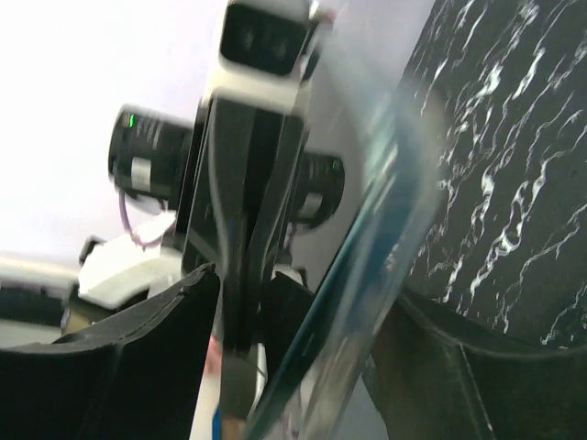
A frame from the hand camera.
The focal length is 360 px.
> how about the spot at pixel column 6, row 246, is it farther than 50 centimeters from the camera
Yes.
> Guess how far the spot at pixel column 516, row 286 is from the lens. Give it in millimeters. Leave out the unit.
349
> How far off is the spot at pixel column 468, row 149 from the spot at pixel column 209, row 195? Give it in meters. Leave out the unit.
0.384
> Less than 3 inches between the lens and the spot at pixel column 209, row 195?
No.
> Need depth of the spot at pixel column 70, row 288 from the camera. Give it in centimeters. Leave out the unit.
43.9
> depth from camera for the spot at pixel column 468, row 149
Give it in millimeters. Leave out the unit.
456
